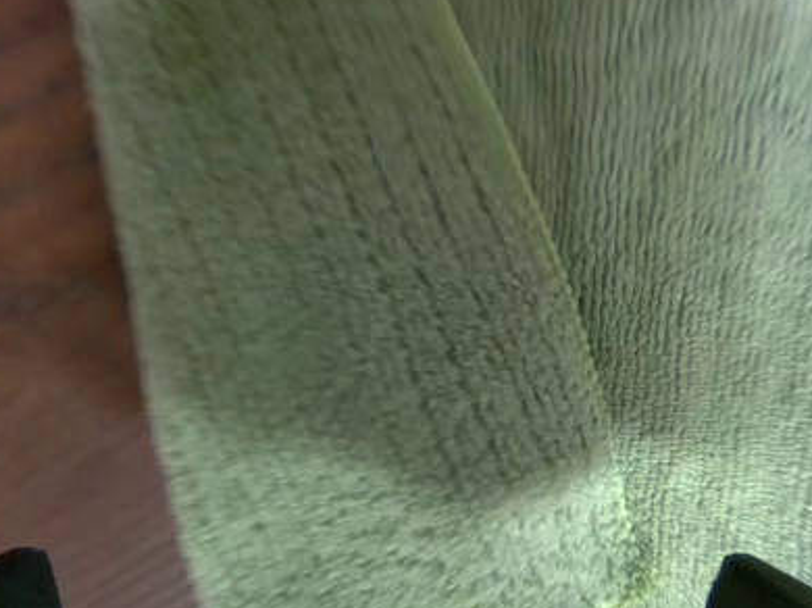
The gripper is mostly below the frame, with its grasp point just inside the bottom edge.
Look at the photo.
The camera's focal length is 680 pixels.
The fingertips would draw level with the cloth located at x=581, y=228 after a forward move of 5.3 cm.
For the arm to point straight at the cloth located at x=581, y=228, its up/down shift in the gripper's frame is 3.6 cm up.
